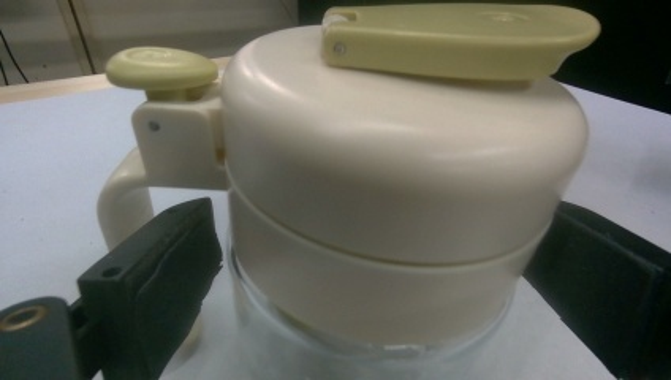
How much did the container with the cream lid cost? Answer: I can't tell its price from a photo.
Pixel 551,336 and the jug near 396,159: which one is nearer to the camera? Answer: The jug near 396,159
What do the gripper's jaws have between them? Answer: A clear container with a cream lid and pale green parts is between the dark jaws.
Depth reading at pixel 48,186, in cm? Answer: 20.3 centimetres
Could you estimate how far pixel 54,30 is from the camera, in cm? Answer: 108.5 centimetres
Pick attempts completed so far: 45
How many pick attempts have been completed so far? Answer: 45 pick attempts
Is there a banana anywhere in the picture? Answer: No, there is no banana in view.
